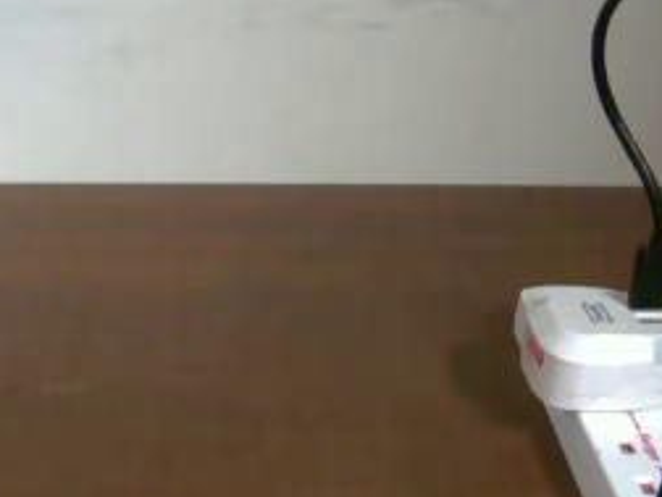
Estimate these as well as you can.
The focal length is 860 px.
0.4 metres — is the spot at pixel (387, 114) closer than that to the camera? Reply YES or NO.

NO

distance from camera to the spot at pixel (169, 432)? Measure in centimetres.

About 37.5 centimetres from the camera.

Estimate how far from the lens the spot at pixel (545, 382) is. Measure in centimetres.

It's about 37.4 centimetres away.

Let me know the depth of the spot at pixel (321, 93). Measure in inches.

I'd say 23.6 inches.

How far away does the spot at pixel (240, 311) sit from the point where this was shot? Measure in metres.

Its depth is about 0.473 metres.

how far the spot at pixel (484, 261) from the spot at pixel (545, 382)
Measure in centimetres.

Just about 17.5 centimetres.

